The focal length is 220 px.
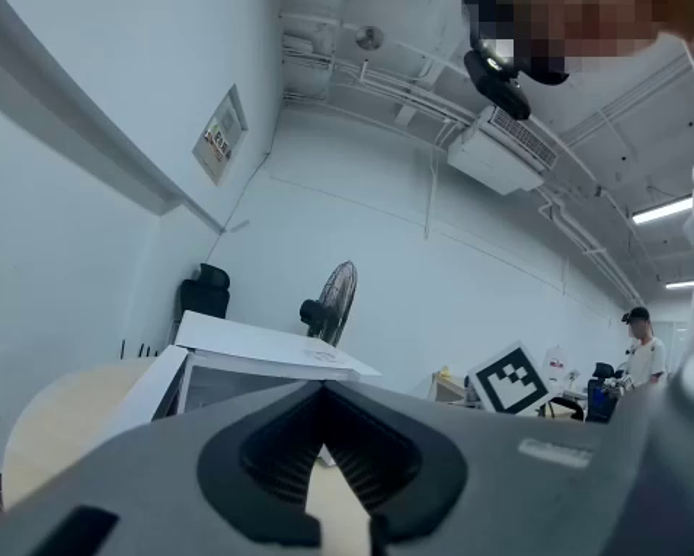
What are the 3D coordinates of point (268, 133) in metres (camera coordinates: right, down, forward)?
(-0.713, -1.384, 1.765)

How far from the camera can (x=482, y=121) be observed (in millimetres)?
1588

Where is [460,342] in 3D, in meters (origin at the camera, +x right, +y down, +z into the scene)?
(1.197, 0.673, 2.169)

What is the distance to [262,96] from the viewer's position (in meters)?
1.375

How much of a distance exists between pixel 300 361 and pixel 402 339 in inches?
69.67

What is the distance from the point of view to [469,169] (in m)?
2.111

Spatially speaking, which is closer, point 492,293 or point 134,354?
point 134,354

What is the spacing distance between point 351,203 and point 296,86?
1343 mm

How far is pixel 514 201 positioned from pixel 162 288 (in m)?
3.806

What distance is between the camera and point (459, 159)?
202.5cm

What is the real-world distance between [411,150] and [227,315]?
2492mm

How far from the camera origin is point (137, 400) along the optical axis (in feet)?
0.394

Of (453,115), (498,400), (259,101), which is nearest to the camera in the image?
(498,400)

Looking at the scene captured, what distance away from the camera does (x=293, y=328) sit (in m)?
1.805

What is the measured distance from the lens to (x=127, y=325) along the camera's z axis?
2.873 ft

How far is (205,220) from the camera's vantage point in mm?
1350

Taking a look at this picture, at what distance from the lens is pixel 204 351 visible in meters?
0.290

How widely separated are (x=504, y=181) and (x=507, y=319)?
1.563 m

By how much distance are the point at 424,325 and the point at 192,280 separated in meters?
2.019

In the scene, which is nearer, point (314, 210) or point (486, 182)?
point (314, 210)

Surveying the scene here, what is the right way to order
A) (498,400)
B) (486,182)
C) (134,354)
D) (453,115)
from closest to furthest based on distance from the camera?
1. (498,400)
2. (134,354)
3. (453,115)
4. (486,182)

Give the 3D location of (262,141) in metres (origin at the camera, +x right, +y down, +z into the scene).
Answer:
(-0.744, -1.256, 1.717)

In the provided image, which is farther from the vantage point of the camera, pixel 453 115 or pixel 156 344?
pixel 453 115
